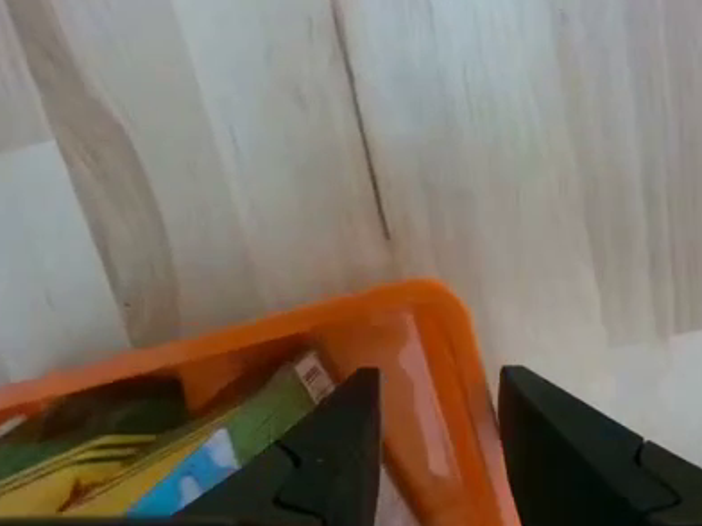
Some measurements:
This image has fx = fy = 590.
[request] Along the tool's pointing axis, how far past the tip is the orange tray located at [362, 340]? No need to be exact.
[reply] 5 cm
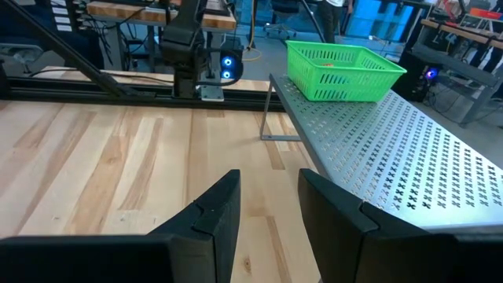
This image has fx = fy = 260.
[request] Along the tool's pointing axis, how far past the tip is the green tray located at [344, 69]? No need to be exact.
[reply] 26 cm
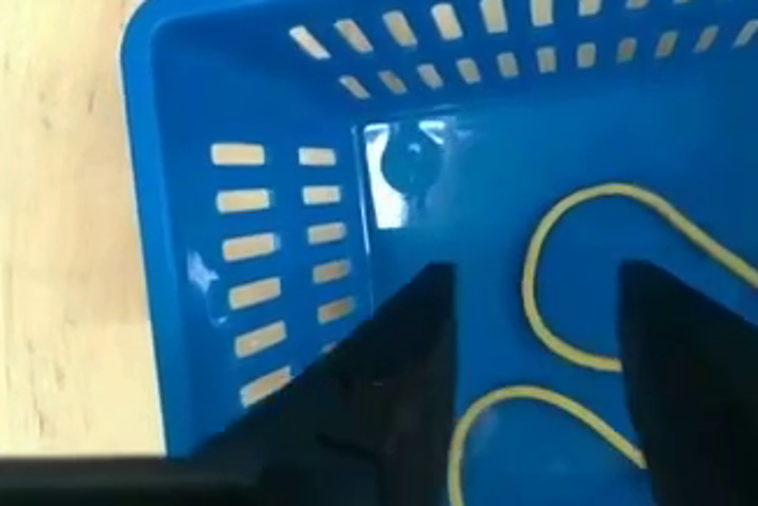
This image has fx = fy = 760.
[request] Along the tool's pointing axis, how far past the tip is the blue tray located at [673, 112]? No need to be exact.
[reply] 4 cm
